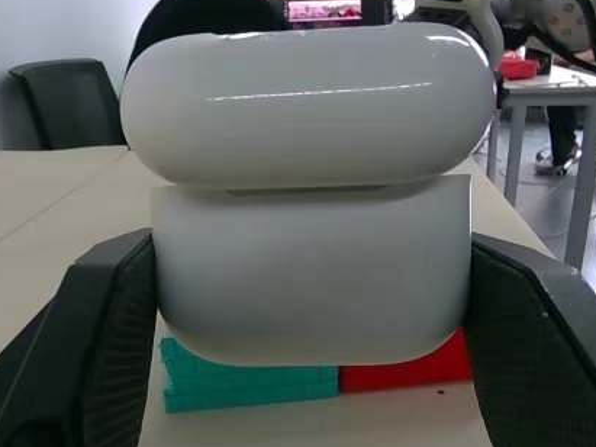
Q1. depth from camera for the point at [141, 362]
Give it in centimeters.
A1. 8.3 centimeters.

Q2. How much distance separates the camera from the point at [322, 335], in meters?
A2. 0.086 meters.

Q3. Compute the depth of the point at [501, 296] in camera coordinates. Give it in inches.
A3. 3.3 inches.

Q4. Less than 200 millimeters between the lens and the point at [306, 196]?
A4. Yep.

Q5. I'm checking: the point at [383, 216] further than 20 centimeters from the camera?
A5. Nope.

